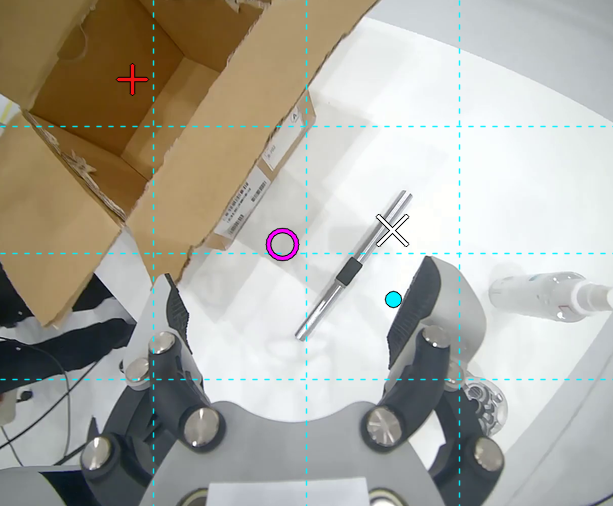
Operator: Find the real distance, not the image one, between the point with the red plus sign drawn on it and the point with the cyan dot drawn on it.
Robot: roughly 52.3 cm
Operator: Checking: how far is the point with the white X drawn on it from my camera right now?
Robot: It's 30.3 cm away.
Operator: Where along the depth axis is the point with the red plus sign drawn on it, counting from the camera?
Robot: The camera is 37.3 cm from the point with the red plus sign drawn on it.
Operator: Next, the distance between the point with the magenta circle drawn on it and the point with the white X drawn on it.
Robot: 14.6 cm
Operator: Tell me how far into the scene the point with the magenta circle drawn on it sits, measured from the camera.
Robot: About 33.8 cm.
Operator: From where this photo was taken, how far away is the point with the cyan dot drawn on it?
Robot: It's 29.6 cm away.
